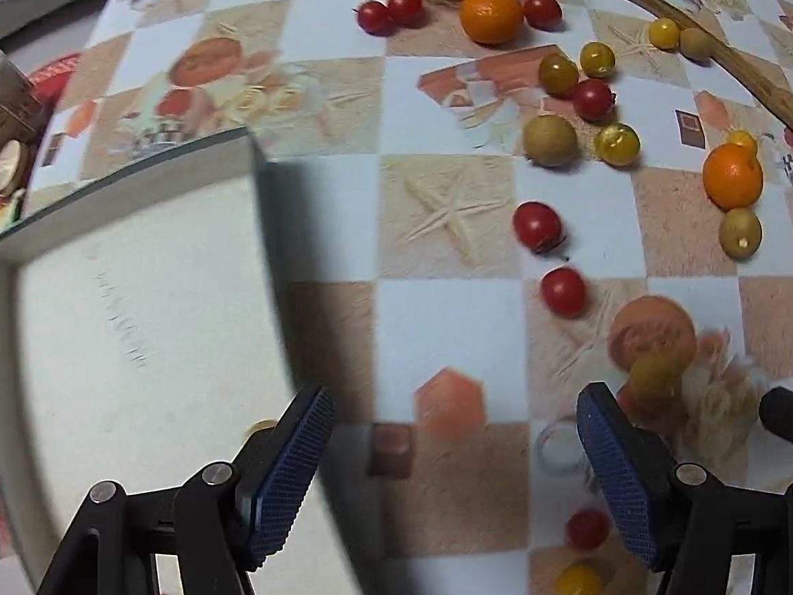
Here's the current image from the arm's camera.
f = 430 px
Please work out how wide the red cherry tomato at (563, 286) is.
1.9 cm

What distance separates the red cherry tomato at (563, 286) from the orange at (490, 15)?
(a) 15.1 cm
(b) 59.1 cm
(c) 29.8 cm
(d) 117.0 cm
(a)

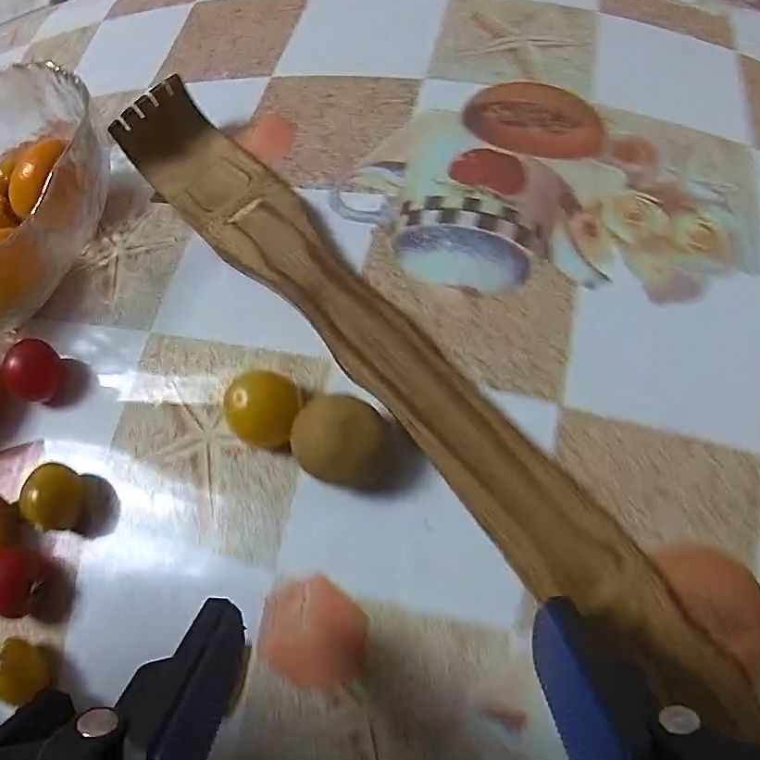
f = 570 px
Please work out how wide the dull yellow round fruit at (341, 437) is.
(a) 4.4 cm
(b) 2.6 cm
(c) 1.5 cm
(b)

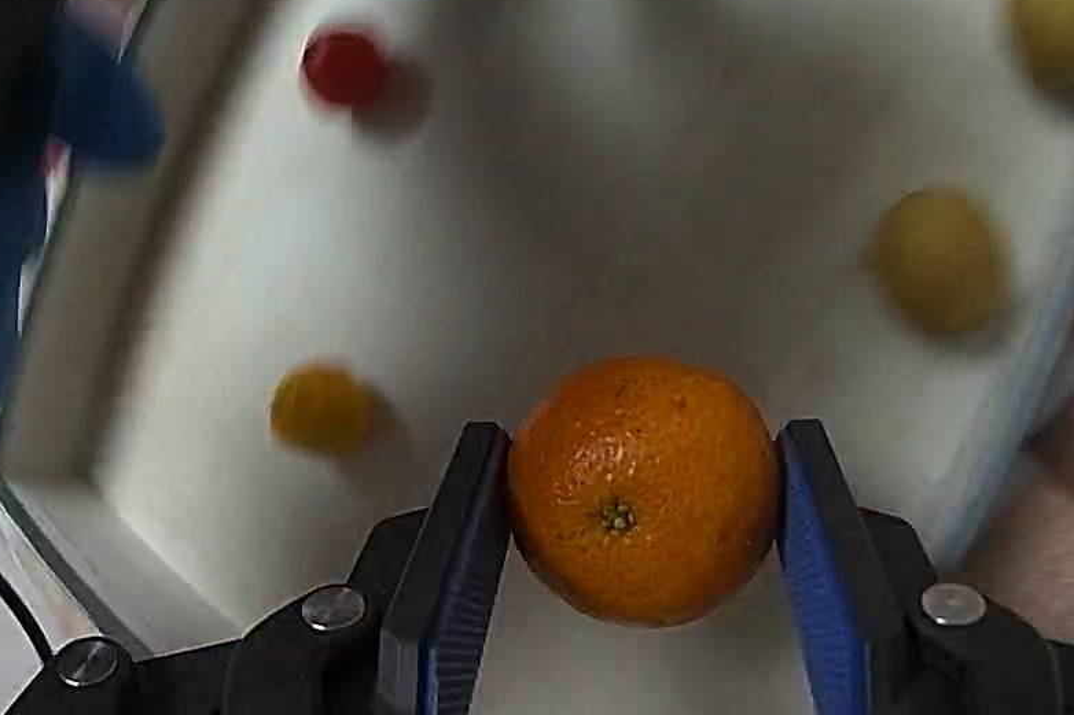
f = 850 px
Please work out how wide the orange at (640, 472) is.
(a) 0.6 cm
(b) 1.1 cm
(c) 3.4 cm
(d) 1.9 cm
(c)

